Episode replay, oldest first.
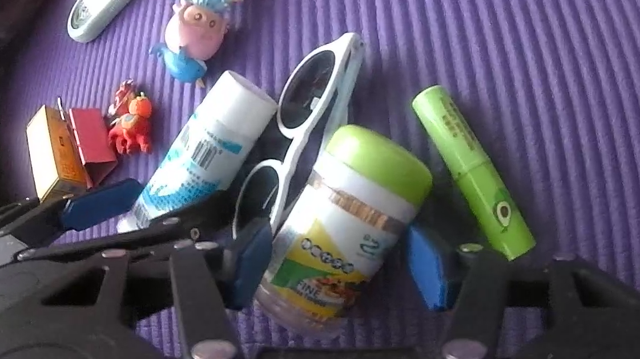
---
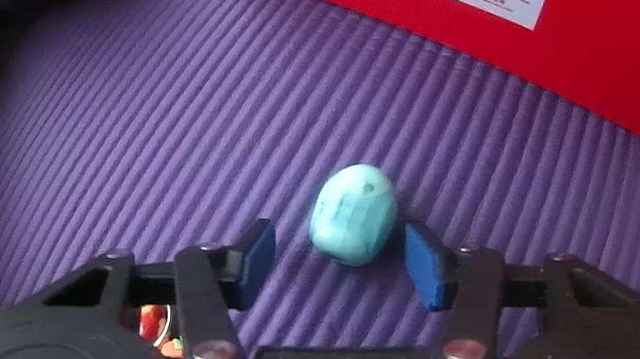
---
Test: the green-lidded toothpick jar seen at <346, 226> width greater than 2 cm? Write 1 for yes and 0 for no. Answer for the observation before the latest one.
1
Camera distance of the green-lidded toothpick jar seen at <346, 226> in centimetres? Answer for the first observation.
14.3 cm
